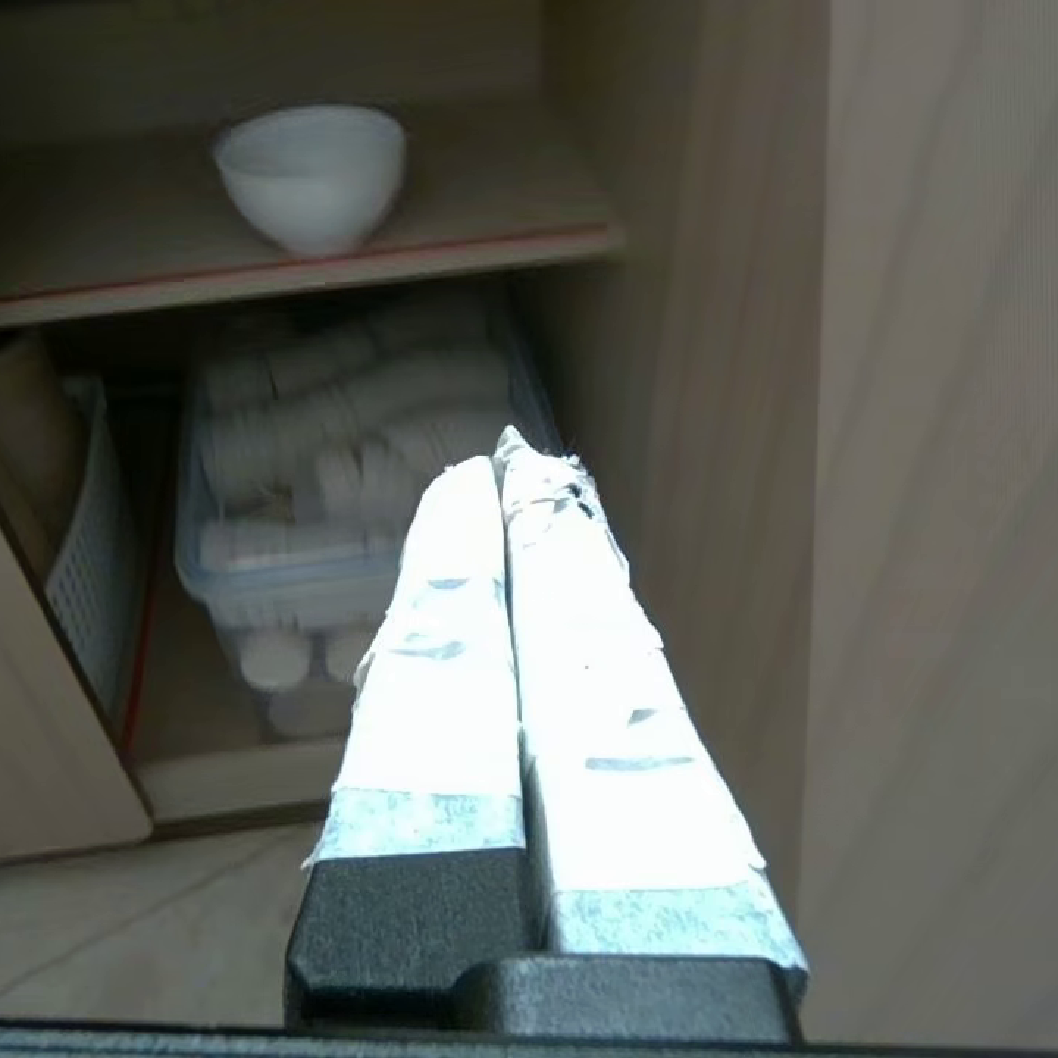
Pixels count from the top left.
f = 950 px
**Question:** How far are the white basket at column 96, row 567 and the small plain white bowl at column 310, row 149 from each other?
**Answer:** 40.9cm.

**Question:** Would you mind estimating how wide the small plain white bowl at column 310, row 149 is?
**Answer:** 10.6cm.

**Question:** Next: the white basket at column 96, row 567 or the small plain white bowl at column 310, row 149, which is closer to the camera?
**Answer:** The small plain white bowl.

